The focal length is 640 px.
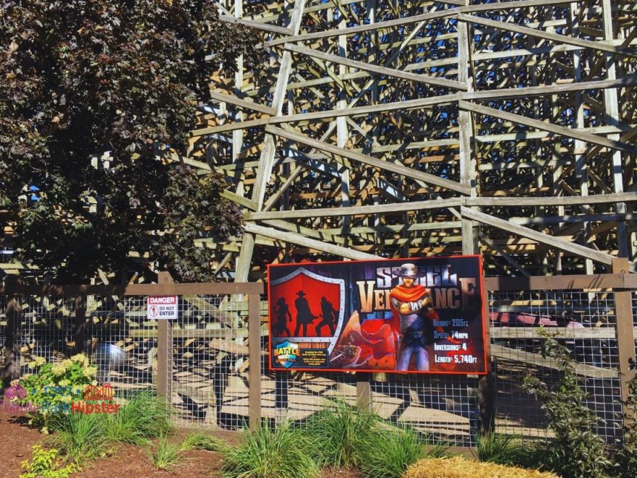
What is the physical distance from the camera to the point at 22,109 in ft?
29.1

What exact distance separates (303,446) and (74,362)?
3.34 m

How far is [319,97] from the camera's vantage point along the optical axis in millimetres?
16440

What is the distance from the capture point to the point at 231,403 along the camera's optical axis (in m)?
8.80

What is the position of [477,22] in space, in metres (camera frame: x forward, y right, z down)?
(11.04, 2.73, -3.72)

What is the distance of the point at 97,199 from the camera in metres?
12.0

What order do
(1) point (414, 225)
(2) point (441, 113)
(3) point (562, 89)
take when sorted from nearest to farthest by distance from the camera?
(3) point (562, 89), (1) point (414, 225), (2) point (441, 113)

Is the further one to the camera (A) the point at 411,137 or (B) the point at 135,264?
(A) the point at 411,137

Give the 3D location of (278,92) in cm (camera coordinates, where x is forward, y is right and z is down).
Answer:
(1234, -77, -283)

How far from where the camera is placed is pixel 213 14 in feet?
34.0

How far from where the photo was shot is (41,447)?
7288 mm

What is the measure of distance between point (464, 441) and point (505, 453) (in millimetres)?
712

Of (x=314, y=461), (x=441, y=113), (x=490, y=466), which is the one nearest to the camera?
(x=490, y=466)

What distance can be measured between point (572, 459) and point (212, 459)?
3.77 m

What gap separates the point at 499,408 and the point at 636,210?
10.1 metres

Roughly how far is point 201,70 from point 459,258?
18.7ft

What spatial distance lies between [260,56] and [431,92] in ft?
20.2

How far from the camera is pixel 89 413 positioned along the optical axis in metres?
7.58

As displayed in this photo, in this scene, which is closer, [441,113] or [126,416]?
[126,416]

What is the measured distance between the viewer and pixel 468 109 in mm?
10319

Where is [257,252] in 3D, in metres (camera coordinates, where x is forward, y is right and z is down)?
(18.02, -1.71, 0.37)

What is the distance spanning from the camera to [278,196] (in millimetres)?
12138

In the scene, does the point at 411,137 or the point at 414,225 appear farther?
the point at 411,137
